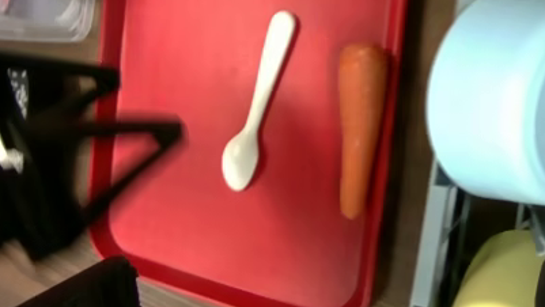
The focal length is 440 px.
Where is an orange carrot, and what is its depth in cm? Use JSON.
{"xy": [362, 56], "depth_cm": 31.0}
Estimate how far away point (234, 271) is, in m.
0.391
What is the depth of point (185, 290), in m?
0.396
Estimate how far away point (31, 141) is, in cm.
17.6
